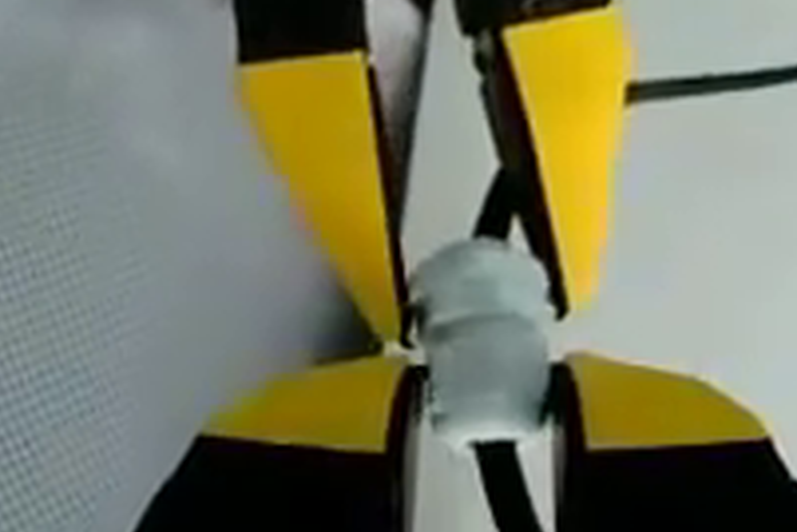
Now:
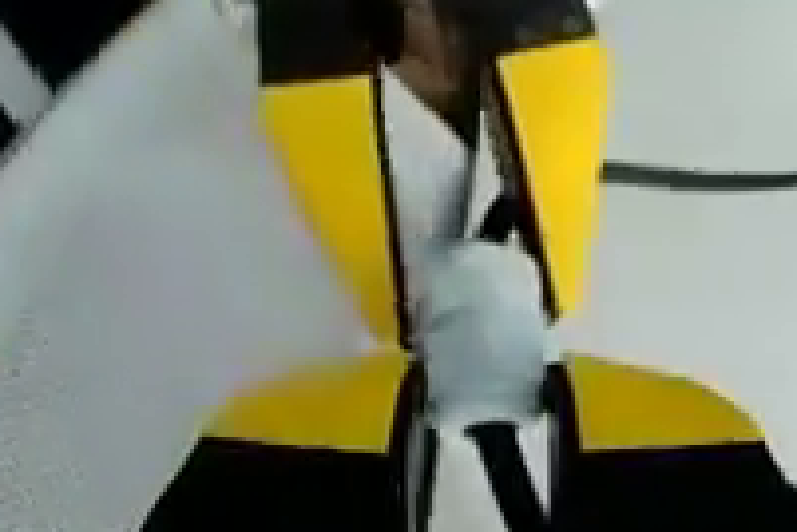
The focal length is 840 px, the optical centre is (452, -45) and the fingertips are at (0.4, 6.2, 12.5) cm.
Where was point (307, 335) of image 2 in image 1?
[245, 219]
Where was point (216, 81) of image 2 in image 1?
out of view
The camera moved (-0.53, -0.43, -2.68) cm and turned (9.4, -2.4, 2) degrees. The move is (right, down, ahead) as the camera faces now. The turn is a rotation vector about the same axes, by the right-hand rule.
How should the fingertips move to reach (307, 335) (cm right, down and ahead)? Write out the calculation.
In image 1: (245, 219)
Lens distortion: too large to triangulate
Depth ≈ 30.8 cm
Right of the camera ≈ -5.8 cm
Down from the camera ≈ 15.2 cm
Offset = (right, down, depth) - fingertips = (-5.8, 15.2, 30.8) - (0.4, 6.2, 12.5) = (-6.2, 9.0, 18.3) cm
Would the fingertips close on that exact spot? no
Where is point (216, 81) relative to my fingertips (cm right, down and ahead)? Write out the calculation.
In image 1: out of view, so can't triangulate
Depth ≈ 34.0 cm
Right of the camera ≈ -9.9 cm
Down from the camera ≈ 5.3 cm
Offset = (right, down, depth) - fingertips = (-9.9, 5.3, 34.0) - (0.4, 6.2, 12.5) = (-10.3, -0.9, 21.5) cm
Would the fingertips close on that exact spot? no
